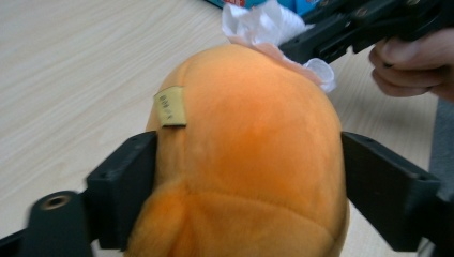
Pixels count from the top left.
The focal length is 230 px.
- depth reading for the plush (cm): 6.9
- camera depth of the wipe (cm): 11.6
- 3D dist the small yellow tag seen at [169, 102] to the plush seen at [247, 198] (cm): 4.4
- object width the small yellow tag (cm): 1.0
